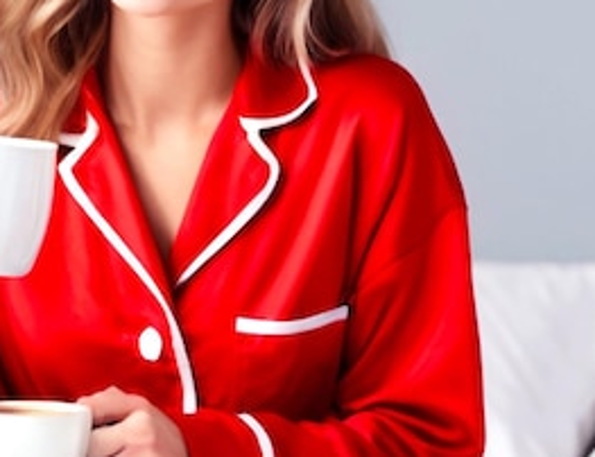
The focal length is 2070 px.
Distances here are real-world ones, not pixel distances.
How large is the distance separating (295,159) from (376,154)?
0.07 metres

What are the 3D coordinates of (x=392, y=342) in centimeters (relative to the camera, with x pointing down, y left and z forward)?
(9, -8, 173)

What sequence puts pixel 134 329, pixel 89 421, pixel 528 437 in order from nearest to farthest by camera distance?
pixel 89 421 → pixel 134 329 → pixel 528 437

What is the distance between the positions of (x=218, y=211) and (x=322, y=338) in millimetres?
137

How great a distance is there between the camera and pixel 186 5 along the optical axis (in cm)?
176

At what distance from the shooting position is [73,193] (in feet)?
5.73

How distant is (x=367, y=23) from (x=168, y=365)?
0.39m

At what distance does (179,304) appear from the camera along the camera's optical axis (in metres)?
1.71

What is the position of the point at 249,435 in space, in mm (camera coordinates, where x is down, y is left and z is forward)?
(156, 36, 1572)

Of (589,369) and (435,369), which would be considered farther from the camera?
(589,369)

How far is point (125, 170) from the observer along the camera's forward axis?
5.73ft

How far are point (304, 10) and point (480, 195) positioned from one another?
3.96 ft

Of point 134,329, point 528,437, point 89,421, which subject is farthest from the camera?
point 528,437

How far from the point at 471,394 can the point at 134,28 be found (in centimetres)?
45

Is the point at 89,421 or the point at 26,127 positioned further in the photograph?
the point at 26,127

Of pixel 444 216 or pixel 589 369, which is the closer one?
pixel 444 216

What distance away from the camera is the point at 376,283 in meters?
1.73

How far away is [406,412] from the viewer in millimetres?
1707

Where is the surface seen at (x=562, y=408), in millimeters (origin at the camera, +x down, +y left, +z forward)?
(230, -338, 2673)

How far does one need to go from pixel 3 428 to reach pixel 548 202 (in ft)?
5.63

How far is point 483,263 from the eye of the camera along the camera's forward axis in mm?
2826

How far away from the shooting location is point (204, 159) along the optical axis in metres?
1.76

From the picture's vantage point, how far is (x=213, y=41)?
1847 mm
